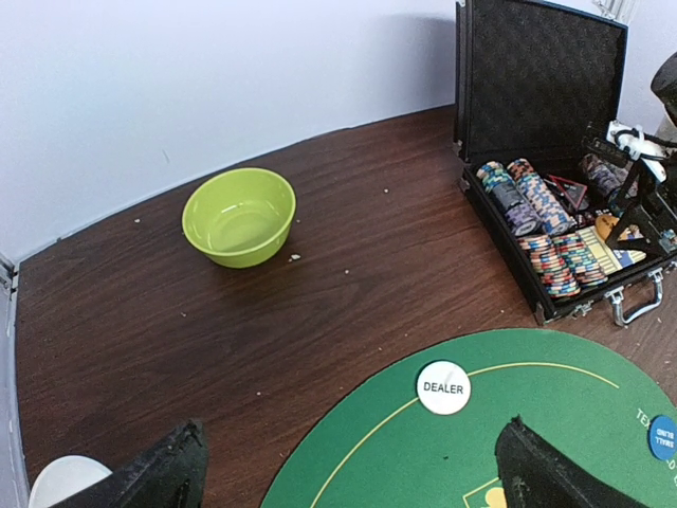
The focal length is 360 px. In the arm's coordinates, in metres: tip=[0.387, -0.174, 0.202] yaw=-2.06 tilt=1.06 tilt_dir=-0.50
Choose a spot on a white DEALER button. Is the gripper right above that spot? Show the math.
White DEALER button: pixel (442, 386)
Where the gripper would land: (349, 472)
Gap right in the picture ≈ 0.079 m
Gap up in the picture ≈ 0.070 m
Picture right, in the arm's axes = (cos(yaw), sin(yaw)) = (cos(-2.06), sin(-2.06)) = (-0.470, -0.883)
Picture up, in the arm's axes = (-sin(yaw), cos(yaw)) = (0.883, -0.470)
Move = gap right × picture right + gap up × picture up = 0.079 × (-0.470, -0.883) + 0.070 × (0.883, -0.470) = (0.025, -0.103) m
New position = tip + move = (0.387, -0.174) + (0.025, -0.103) = (0.412, -0.277) m
Distance to move = √(0.025² + (-0.103)²) = 0.106 m
Lined up (within 0.02 m)? 0.106 ≥ 0.02, so no
